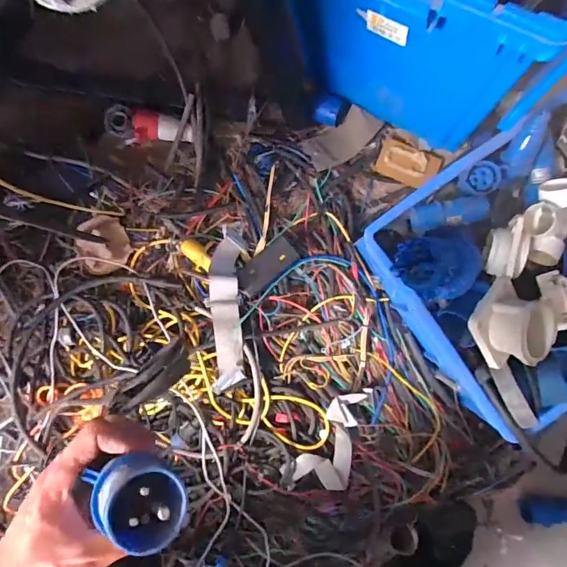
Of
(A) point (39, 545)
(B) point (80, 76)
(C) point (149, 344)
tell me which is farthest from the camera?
(B) point (80, 76)

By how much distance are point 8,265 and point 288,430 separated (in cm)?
66.3

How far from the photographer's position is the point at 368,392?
82.8cm

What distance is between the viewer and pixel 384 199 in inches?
35.59

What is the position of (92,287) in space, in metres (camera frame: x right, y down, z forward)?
(-0.380, 0.008, 0.842)

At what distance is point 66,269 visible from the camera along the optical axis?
2.804ft

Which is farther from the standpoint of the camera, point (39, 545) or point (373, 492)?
point (373, 492)

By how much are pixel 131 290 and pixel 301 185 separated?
1.333 ft

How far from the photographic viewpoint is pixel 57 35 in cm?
84.1

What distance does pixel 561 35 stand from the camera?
0.417 metres

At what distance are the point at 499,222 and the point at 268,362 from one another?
485 millimetres

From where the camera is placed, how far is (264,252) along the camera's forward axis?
0.803 meters

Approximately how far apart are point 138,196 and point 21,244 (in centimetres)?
26.2

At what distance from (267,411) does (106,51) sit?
800mm

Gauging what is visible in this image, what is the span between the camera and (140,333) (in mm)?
812

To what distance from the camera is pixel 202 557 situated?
33.91 inches

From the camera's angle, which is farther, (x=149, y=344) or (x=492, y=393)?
(x=149, y=344)

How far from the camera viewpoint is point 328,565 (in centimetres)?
88.2

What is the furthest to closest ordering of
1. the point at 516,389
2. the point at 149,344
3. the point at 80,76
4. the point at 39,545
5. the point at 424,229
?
the point at 80,76, the point at 149,344, the point at 424,229, the point at 516,389, the point at 39,545

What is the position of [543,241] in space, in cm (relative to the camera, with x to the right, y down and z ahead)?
(39.4, -6.4, 64.1)

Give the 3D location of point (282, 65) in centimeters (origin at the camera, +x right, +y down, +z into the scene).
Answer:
(-0.2, -40.6, 78.8)

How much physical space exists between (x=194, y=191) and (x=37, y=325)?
0.417m

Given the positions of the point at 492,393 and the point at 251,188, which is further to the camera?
the point at 251,188
